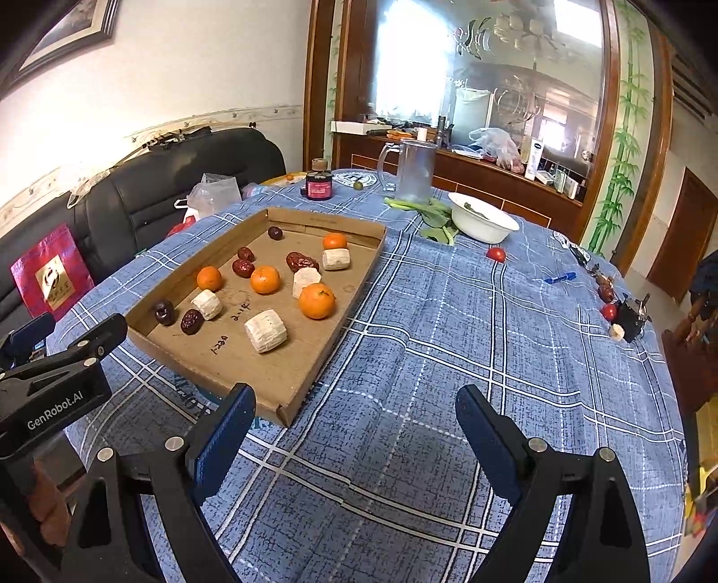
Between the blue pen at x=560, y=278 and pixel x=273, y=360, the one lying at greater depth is the blue pen at x=560, y=278.
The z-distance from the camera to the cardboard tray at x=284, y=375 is 8.9 inches.
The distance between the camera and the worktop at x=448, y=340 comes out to 10.8 inches.
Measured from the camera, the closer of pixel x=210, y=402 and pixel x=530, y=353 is pixel x=210, y=402.
